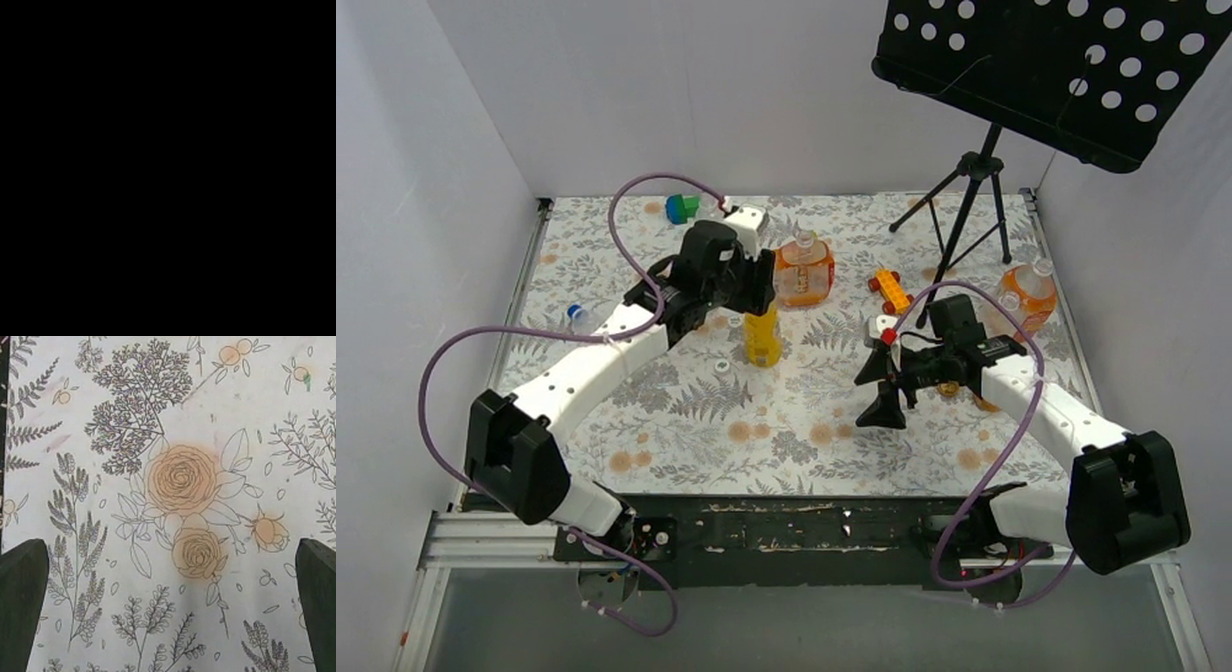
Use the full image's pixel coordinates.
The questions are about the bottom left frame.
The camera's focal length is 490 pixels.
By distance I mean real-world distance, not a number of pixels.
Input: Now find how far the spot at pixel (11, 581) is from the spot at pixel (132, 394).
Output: 18.5 cm
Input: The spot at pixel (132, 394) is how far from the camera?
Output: 28.4 cm
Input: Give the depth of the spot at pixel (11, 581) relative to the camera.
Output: 11.9 cm
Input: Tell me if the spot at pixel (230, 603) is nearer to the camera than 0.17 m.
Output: No
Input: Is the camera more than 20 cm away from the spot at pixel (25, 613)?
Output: No
